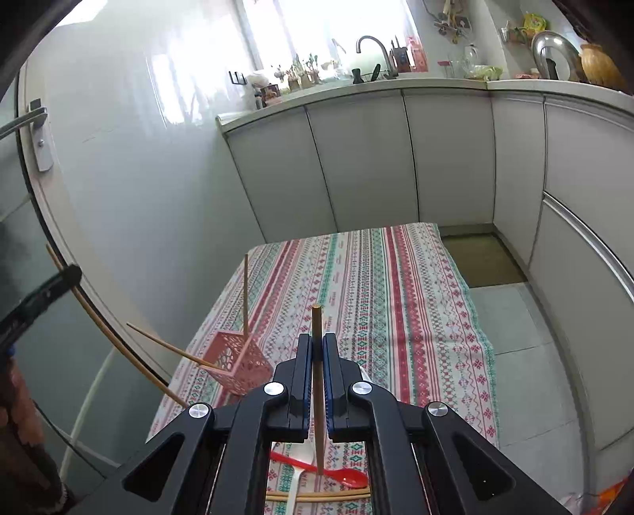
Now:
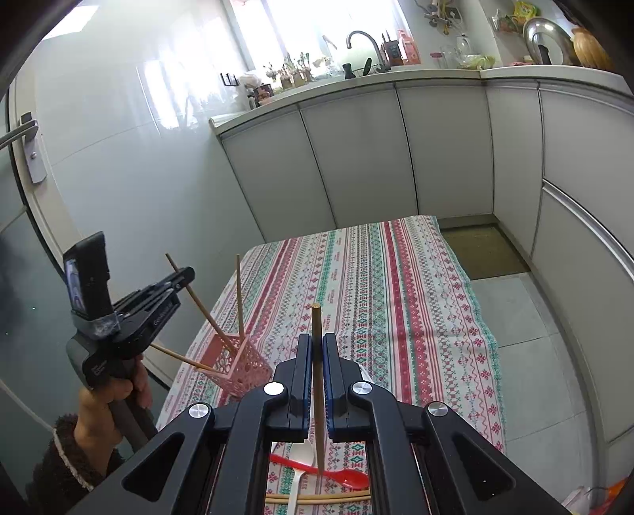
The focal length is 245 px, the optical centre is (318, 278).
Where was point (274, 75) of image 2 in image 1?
[281, 76]
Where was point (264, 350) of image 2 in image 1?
[265, 349]
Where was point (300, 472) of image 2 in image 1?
[299, 470]
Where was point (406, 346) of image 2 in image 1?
[406, 350]
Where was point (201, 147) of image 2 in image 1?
[205, 144]
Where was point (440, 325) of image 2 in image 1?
[439, 331]
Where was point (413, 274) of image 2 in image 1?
[414, 280]
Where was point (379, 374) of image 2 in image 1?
[378, 376]
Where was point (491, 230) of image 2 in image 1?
[491, 239]
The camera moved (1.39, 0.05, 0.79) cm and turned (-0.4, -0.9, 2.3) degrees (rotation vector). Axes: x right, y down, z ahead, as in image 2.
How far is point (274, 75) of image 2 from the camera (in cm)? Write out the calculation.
Same point in image 1: (281, 76)
Lens distortion: too large to triangulate
Depth by eye ≈ 115.2 cm
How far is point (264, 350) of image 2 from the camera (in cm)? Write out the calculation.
Same point in image 1: (265, 349)
Lens distortion: small
Corrected for the turn = (265, 349) rotated by (0.4, 0.9, -2.3) degrees = (272, 349)
Shift in x = 272 − 264 = 8 px, too small to triangulate
Depth by eye ≈ 44.8 cm
